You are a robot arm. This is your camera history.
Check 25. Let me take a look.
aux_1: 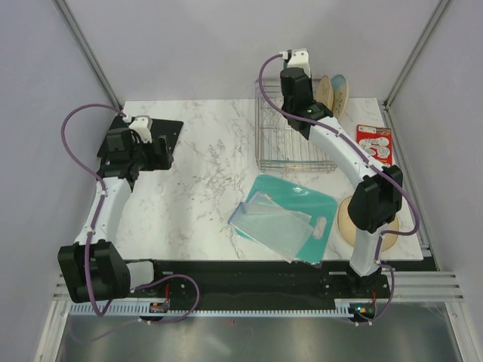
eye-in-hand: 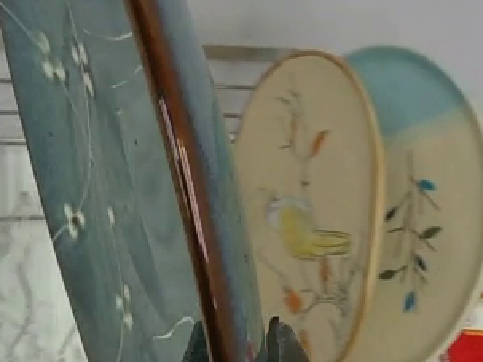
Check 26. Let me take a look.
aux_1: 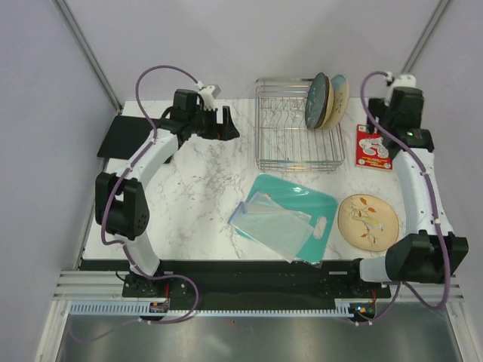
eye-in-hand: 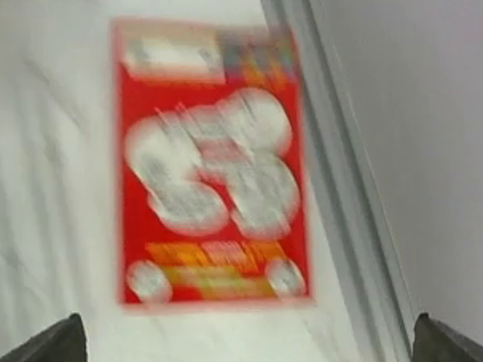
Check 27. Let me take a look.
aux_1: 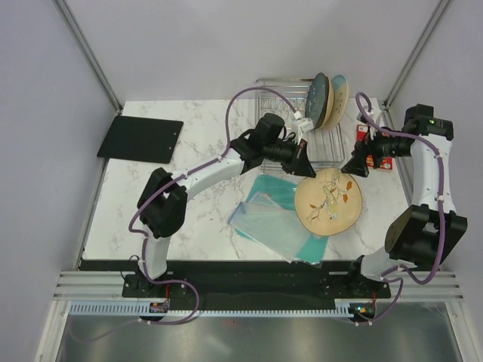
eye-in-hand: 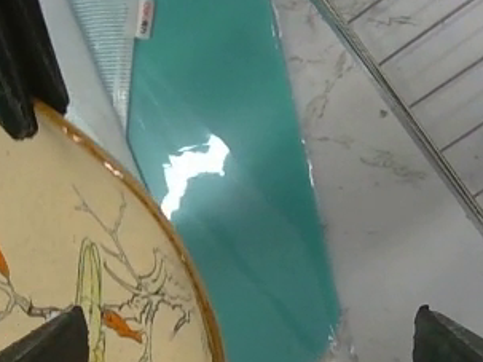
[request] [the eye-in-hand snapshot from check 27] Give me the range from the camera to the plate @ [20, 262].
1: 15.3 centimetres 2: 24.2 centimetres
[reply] 2: 24.2 centimetres
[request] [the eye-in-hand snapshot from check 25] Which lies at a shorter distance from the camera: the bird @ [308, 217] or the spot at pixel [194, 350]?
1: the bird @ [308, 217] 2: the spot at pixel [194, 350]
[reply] 2: the spot at pixel [194, 350]
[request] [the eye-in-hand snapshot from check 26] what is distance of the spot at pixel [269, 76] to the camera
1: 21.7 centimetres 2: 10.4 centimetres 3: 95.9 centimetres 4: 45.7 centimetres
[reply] 4: 45.7 centimetres
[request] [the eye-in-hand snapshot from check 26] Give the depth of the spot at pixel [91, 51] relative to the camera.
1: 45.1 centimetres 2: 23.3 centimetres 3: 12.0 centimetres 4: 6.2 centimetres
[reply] 1: 45.1 centimetres
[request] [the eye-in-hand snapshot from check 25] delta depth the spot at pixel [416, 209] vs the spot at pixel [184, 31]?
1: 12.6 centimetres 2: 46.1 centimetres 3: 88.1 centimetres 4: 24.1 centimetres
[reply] 4: 24.1 centimetres
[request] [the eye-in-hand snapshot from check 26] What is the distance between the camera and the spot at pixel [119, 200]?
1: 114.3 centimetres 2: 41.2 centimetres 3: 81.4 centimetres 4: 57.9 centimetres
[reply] 2: 41.2 centimetres
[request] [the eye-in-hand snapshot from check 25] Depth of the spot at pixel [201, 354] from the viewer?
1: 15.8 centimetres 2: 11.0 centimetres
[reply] 2: 11.0 centimetres
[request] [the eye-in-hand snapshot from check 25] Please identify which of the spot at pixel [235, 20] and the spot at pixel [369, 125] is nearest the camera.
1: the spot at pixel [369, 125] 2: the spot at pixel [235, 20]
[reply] 1: the spot at pixel [369, 125]
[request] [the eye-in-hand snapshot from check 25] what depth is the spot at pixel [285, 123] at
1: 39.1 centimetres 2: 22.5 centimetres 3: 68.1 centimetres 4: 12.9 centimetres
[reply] 1: 39.1 centimetres
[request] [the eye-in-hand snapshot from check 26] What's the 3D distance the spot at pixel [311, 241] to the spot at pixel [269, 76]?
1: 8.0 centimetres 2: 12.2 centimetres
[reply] 2: 12.2 centimetres
